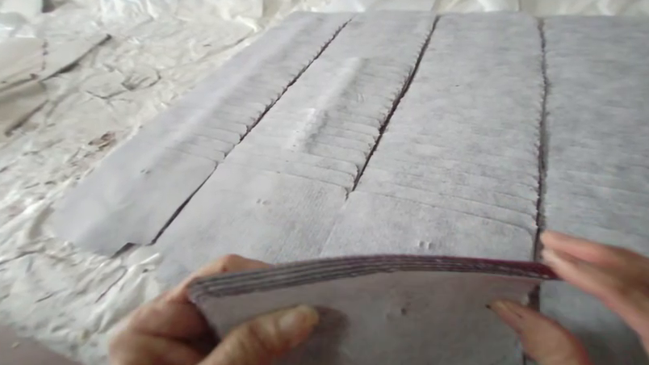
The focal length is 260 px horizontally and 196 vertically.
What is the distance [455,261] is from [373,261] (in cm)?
3.4

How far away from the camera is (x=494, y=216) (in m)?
0.214

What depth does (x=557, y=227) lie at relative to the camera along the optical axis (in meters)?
0.199

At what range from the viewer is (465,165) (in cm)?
24.1

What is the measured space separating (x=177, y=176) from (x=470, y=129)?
33.6cm

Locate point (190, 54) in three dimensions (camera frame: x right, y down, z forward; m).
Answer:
(-0.289, -0.371, 0.555)

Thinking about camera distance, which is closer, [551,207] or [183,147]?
[551,207]

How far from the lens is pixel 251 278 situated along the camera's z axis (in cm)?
12.4

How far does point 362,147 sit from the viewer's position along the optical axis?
0.281 m

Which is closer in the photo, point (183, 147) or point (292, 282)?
point (292, 282)

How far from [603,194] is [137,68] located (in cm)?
80.2

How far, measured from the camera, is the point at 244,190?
0.286 m

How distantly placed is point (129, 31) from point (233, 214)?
2.663 feet

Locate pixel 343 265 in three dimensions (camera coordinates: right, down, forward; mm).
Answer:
(9, 47, 120)

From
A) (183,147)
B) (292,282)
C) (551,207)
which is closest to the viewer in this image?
(292,282)

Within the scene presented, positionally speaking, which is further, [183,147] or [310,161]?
[183,147]

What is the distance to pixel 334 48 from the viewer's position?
398 millimetres

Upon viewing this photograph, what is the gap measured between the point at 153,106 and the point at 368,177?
42.7 cm

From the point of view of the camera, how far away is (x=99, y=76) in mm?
563

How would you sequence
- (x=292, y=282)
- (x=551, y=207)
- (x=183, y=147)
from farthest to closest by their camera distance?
(x=183, y=147) > (x=551, y=207) > (x=292, y=282)

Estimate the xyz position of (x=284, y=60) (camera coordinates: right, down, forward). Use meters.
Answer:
(-0.065, -0.268, 0.406)

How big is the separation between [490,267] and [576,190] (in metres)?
0.189

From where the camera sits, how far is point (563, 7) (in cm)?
35.6
